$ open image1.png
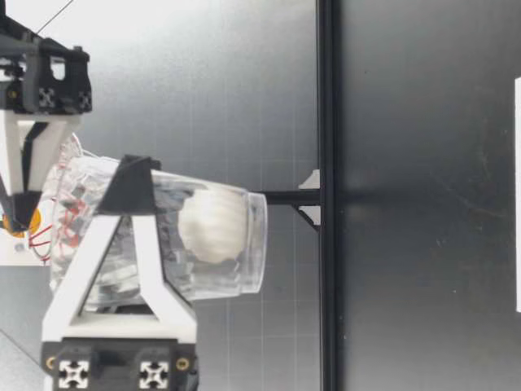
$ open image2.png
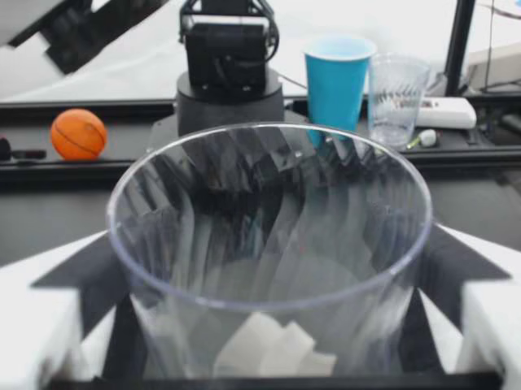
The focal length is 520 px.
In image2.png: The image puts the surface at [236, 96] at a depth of 54.9 cm.
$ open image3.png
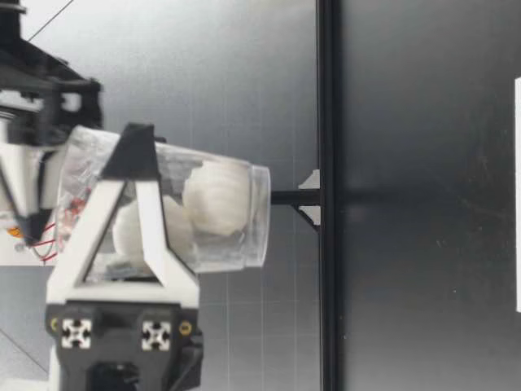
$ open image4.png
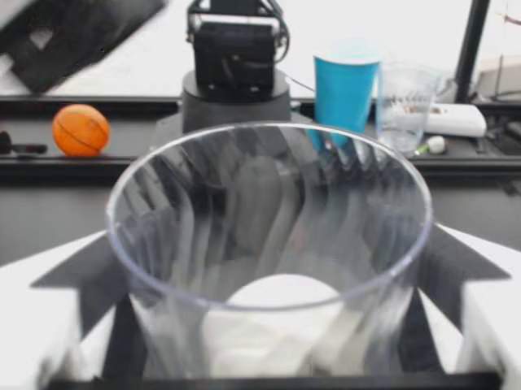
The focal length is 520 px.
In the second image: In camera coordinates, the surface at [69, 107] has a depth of 72.5 cm.
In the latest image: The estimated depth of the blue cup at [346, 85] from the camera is 61.9 cm.
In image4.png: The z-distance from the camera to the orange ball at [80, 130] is 59.0 cm.
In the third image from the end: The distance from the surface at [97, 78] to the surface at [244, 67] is 40.7 cm.
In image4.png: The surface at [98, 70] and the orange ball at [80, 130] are 28.3 cm apart.
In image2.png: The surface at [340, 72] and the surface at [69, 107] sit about 37.9 cm from each other.
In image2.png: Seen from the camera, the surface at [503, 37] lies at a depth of 96.4 cm.
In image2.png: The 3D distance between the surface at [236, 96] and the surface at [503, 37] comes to 65.1 cm.
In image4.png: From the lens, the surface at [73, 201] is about 54.7 cm away.
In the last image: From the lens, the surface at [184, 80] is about 57.7 cm away.
